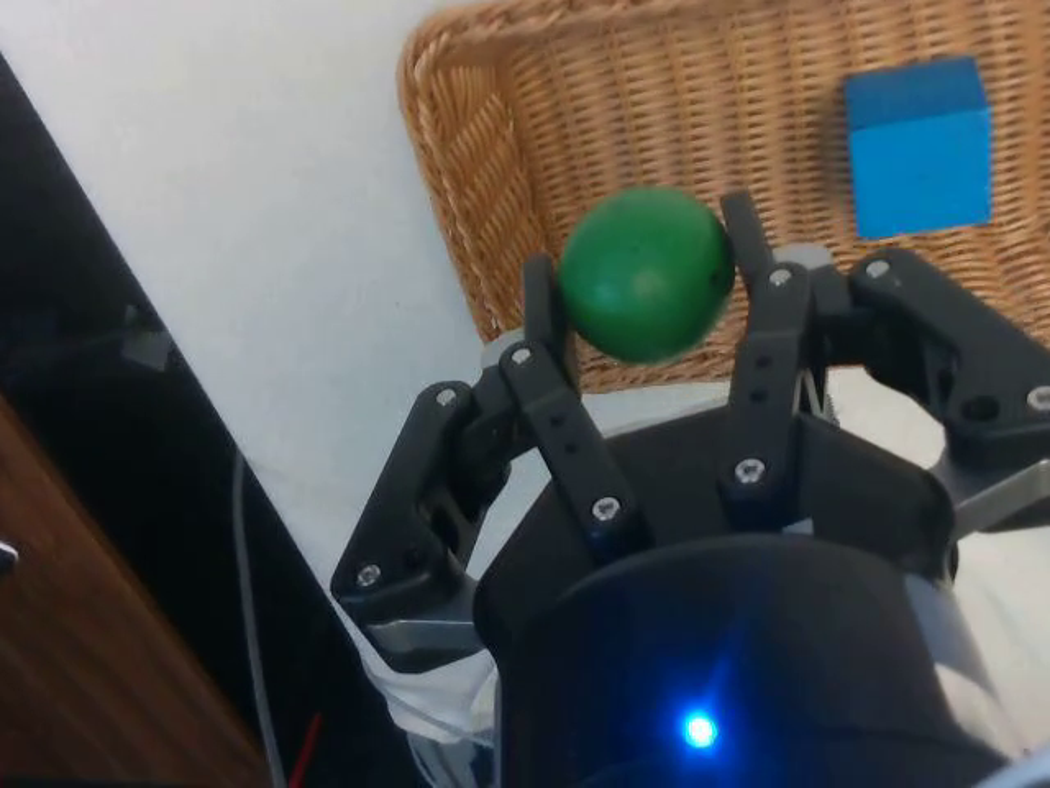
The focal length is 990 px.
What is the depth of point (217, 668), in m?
1.001
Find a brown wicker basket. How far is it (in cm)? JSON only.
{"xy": [545, 105], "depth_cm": 45.3}
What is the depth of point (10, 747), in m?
1.108
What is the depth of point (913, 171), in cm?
38.7
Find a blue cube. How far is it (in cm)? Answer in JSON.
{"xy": [921, 119], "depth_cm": 37.5}
